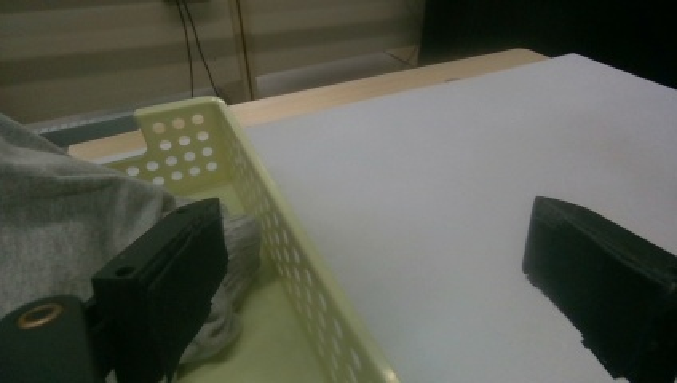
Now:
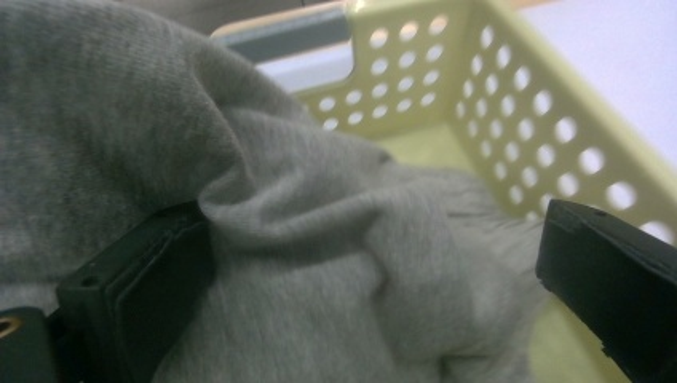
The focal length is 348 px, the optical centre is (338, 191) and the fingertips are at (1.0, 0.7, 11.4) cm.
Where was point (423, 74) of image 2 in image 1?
[200, 149]
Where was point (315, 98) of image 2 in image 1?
[122, 166]
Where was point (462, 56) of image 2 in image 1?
[224, 139]
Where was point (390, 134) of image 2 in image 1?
[193, 191]
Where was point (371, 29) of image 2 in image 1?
[151, 123]
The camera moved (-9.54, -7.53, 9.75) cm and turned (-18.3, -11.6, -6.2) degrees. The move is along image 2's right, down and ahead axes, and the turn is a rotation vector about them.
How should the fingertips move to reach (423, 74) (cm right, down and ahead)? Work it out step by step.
In image 1: (200, 149)
Lens distortion: small
Without the rotation = (200, 149) rotated by (18.3, 11.6, 6.2) degrees = (279, 21)
Parallax in x = 279 - 423 = -144 px
Pixels from centre = 279 - 338 = -59 px
Depth = (focal length * move right - pixels from centre * move ahead) / parallax = (348 * (-9.54) - (-59) * 9.75) / (-144) = (-3319.92 - (-575.25)) / (-144) = -2744.67 / (-144) = 19.1 cm
Right of the camera = (x - centre x) * depth / focal length = (423 - 338) * 19.1 / 348 = 4.7 cm
Down from the camera = (y - centre y) * depth / focal length = (74 - 191) * 19.1 / 348 = -6.4 cm
From the fingertips = (right, down, depth) - fingertips = (4.7, -6.4, 19.1) - (1.0, 0.7, 11.4) = (3.7, -7.1, 7.7) cm
Between the fingers? no
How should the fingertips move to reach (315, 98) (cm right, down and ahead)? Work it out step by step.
In image 1: (122, 166)
Lens distortion: small
Without the rotation = (122, 166) rotated by (18.3, 11.6, 6.2) degrees = (206, 36)
Parallax in x = 206 - 315 = -109 px
Pixels from centre = 206 - 338 = -132 px
Depth = (focal length * move right - pixels from centre * move ahead) / parallax = (348 * (-9.54) - (-132) * 9.75) / (-109) = (-3319.92 - (-1287)) / (-109) = -2032.92 / (-109) = 18.7 cm
Right of the camera = (x - centre x) * depth / focal length = (315 - 338) * 18.7 / 348 = -1.2 cm
Down from the camera = (y - centre y) * depth / focal length = (98 - 191) * 18.7 / 348 = -5.0 cm
From the fingertips = (right, down, depth) - fingertips = (-1.2, -5.0, 18.7) - (1.0, 0.7, 11.4) = (-2.2, -5.7, 7.3) cm
Between the fingers? no
